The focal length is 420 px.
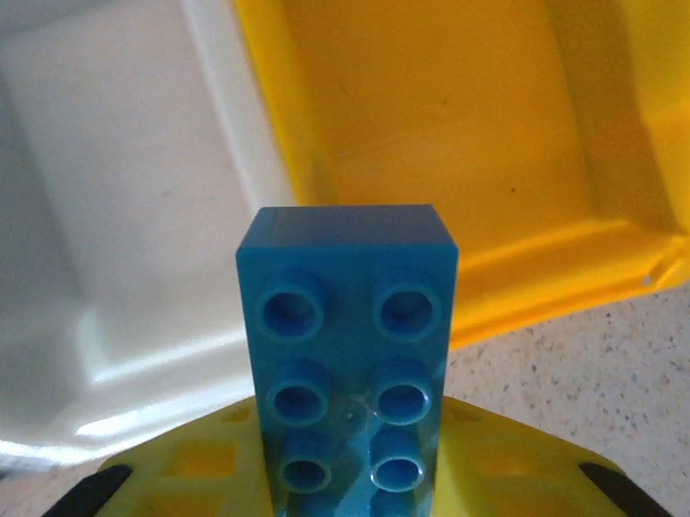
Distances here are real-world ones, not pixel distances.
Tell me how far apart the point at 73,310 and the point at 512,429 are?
183mm

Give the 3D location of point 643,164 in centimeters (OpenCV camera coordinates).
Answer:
(10.1, -3.4, 14.2)

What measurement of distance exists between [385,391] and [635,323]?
0.161m

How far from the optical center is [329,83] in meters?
0.171

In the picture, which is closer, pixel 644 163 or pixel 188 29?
pixel 644 163

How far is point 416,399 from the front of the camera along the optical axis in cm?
7.4

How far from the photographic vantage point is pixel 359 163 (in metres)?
0.175

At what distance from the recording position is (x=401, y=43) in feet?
0.554

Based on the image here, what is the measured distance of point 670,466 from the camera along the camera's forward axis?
0.189 meters

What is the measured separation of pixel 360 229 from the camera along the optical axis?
0.070 meters

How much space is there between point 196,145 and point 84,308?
87 millimetres

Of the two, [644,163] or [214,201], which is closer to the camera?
[644,163]

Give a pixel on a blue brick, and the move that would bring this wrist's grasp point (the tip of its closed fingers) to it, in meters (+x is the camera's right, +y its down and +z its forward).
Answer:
(347, 333), offset (-0.001, -0.023, -0.024)

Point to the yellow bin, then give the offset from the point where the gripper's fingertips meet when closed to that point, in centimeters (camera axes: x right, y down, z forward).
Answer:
[453, 119], offset (4.2, -9.4, 8.0)

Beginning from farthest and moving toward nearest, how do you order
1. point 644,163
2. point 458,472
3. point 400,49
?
point 400,49 > point 644,163 > point 458,472

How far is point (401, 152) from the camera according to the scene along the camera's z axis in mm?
174

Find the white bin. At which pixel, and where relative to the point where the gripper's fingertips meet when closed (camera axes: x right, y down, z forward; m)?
[119,194], offset (-0.098, -0.064, 0.084)

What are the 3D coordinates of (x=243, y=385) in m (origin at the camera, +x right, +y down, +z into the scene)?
(-0.044, 0.052, 0.179)

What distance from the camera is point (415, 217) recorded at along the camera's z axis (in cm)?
7.5

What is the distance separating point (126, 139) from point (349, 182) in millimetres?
95
